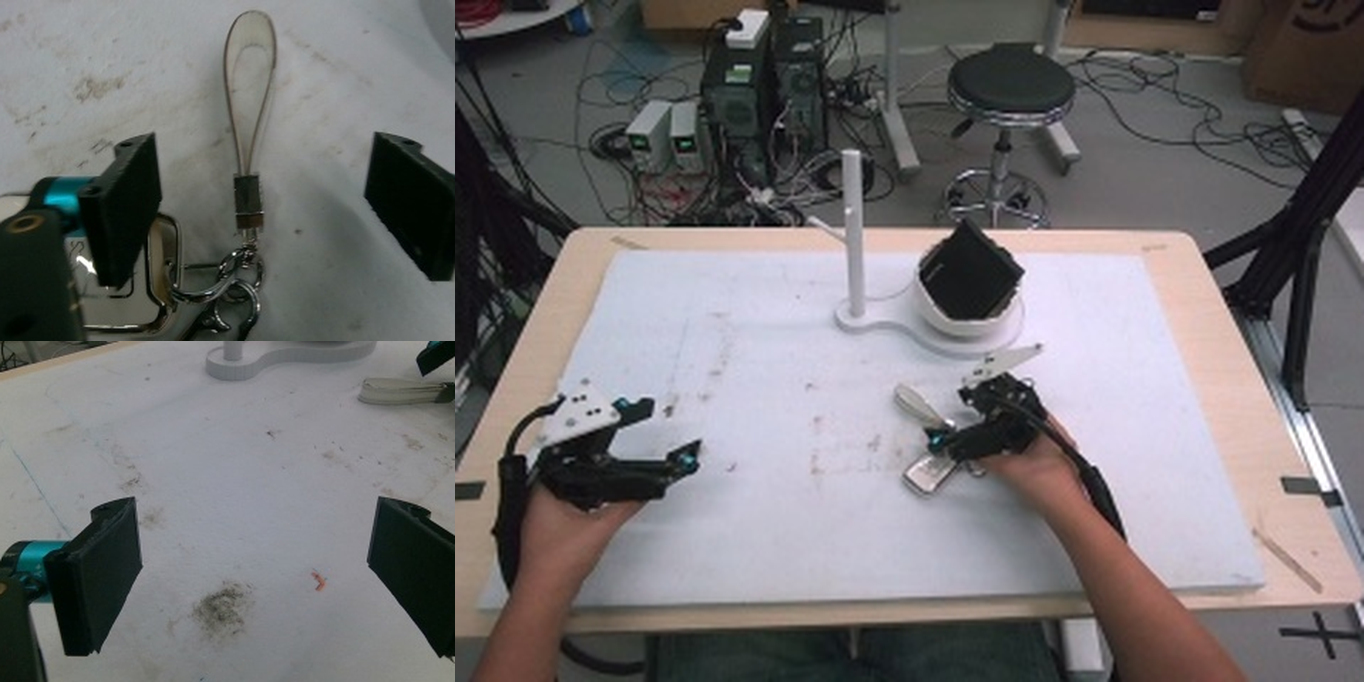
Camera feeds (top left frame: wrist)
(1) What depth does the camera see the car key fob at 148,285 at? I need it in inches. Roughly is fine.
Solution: Approximately 3 inches.
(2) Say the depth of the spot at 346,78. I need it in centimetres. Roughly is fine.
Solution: It's roughly 13 centimetres from the lens.
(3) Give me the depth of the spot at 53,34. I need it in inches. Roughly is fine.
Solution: 6 inches.
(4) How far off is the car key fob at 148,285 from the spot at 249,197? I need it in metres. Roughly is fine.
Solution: I get 0.04 metres.
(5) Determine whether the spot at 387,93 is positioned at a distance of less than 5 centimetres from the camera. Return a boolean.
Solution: False
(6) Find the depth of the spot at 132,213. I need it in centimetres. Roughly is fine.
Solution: That's 8 centimetres.
